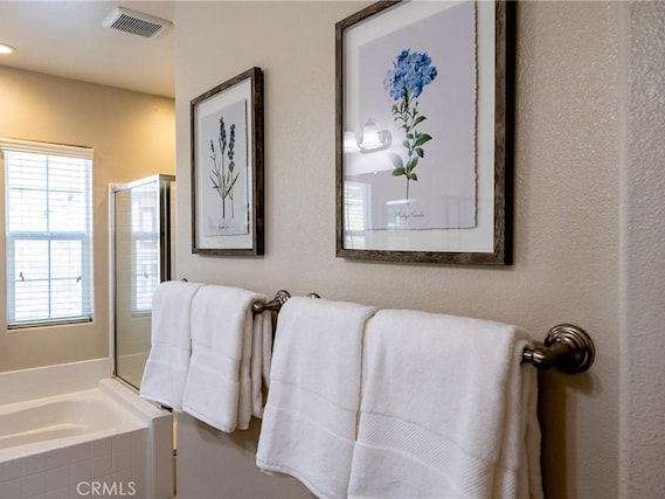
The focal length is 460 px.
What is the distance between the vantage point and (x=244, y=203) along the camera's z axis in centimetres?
134

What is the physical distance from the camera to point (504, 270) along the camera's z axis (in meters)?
0.77

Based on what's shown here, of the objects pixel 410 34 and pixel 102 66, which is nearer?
pixel 410 34

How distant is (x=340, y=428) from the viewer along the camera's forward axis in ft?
2.76

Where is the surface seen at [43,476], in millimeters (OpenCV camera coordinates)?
(-1243, 976, 1986)

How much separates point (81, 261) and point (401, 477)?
3.01m

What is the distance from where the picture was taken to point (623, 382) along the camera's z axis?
1.90 ft

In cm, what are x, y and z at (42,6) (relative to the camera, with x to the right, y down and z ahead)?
(-130, -109, 207)

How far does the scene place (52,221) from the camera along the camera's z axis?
3.02 metres

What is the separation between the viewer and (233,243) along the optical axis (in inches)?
54.9

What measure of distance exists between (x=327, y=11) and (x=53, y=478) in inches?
85.6

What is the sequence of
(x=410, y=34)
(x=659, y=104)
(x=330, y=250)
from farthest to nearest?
(x=330, y=250) → (x=410, y=34) → (x=659, y=104)

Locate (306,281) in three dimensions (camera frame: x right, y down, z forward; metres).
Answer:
(-0.07, 0.08, 1.17)

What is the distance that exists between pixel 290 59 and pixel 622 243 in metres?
0.92

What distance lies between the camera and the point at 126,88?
3.25m

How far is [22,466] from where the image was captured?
6.36 ft

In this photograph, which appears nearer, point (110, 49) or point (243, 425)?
point (243, 425)

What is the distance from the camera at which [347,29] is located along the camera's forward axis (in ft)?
3.35

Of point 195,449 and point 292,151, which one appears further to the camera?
point 195,449

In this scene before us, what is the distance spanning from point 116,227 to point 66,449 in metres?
1.47

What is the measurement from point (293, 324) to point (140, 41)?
2175 mm

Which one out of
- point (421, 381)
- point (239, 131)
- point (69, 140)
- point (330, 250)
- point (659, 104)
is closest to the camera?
point (659, 104)

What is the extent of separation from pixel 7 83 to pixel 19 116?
20 cm
